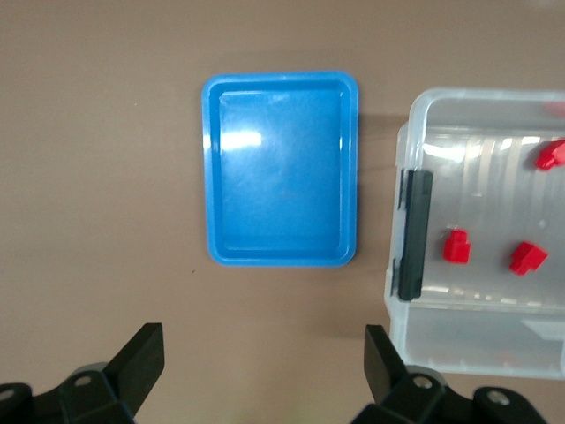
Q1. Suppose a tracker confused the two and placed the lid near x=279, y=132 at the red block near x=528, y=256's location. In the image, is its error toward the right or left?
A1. right

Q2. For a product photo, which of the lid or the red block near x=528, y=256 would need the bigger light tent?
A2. the lid

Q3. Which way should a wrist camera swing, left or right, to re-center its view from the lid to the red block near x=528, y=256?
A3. right

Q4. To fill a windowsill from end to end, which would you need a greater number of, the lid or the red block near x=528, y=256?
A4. the red block

